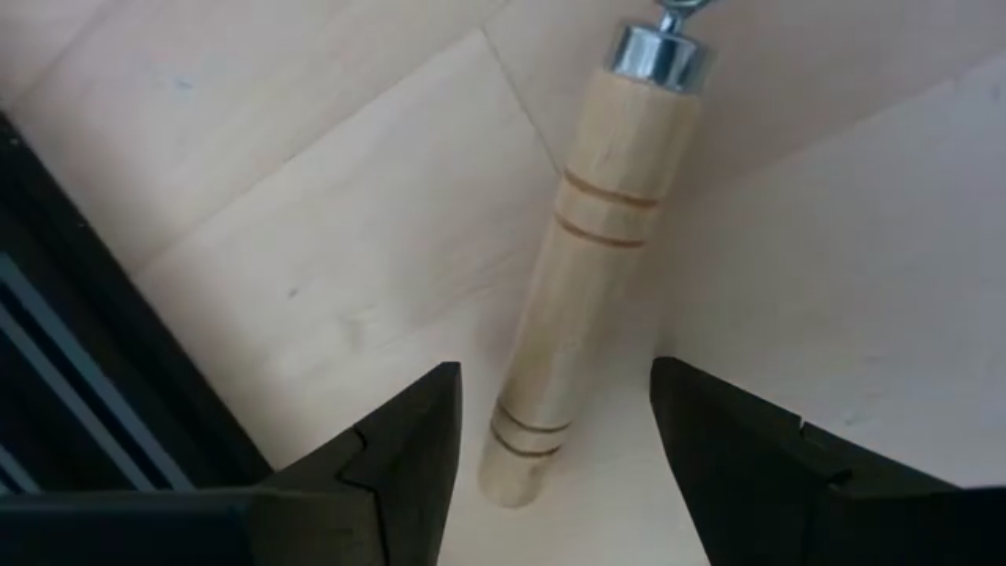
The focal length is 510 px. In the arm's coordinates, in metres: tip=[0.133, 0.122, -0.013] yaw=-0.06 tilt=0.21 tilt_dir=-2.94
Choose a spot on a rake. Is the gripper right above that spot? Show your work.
Rake: at (585, 283)
Spot straight below the gripper: (554, 376)
Error right in the picture: about 0.006 m
Error up in the picture: about 0.027 m
Picture right, in the arm's axes = (cos(yaw), sin(yaw)) = (cos(-0.06), sin(-0.06)) = (0.998, -0.060)
Picture up, in the arm's axes = (-sin(yaw), cos(yaw)) = (0.060, 0.998)
Move = error right * picture right + error up * picture up = 0.006 * (0.998, -0.060) + 0.027 * (0.060, 0.998) = (0.008, 0.027) m
Target = tip + move = (0.133, 0.122) + (0.008, 0.027) = (0.141, 0.149) m
Length of the move = sqrt(0.008^2 + 0.027^2) = 0.028 m
Lined up (within 0.02 m)? 0.028 >= 0.02, so no
